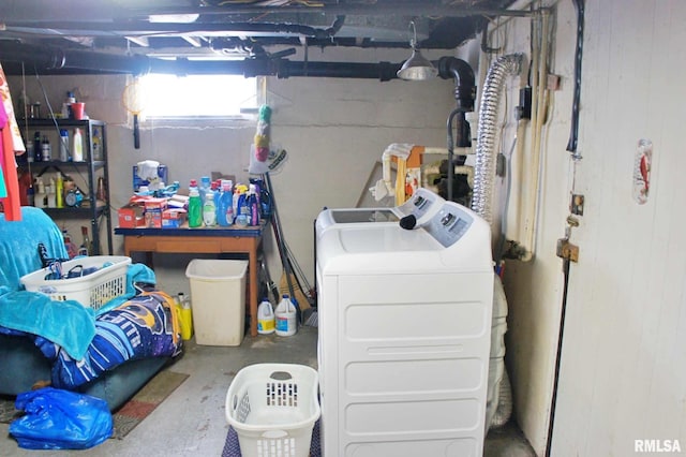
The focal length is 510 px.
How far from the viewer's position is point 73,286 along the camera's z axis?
2.69m

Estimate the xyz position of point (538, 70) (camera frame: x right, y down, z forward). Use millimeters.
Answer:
(840, -679, 2195)

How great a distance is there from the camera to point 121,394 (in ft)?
8.85

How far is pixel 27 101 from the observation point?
4.00 metres

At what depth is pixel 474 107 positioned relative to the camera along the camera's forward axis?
3295 mm

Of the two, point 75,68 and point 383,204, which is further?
point 383,204

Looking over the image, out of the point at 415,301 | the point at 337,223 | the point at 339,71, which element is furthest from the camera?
the point at 339,71

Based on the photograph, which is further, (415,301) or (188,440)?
(188,440)

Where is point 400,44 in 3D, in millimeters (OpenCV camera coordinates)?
(439, -1406, 3912)

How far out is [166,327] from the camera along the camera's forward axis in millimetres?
3055

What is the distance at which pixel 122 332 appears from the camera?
8.67 feet

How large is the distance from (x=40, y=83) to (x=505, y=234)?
377 cm

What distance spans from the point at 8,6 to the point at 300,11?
128 centimetres

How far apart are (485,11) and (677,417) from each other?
5.27ft

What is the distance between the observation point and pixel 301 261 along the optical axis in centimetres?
428

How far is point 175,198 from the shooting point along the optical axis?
3.97m

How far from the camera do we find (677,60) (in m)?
1.39

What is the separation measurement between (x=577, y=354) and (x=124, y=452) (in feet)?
6.63

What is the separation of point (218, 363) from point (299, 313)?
873 mm

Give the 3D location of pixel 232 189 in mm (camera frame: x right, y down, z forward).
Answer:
(-839, -296, 3867)

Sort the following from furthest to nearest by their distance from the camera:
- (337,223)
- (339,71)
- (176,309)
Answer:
(339,71)
(176,309)
(337,223)

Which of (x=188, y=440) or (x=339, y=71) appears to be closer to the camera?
(x=188, y=440)

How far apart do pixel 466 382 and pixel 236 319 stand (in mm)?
2027
